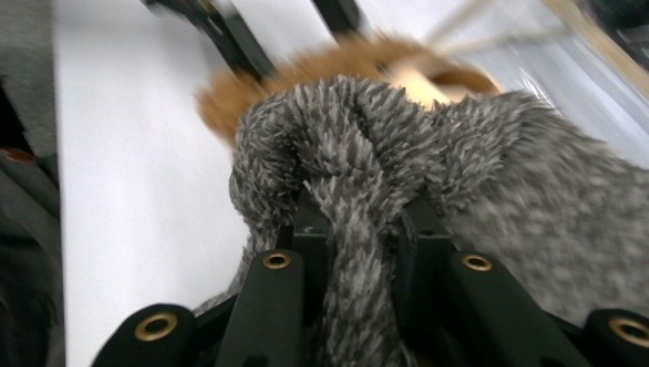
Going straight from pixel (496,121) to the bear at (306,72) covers 8 cm.
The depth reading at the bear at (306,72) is 15 cm.
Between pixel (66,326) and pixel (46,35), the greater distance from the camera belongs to pixel (46,35).
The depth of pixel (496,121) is 11 cm.
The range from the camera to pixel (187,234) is 20 cm.
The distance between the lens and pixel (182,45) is 28 cm.
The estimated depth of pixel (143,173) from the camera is 21 cm.
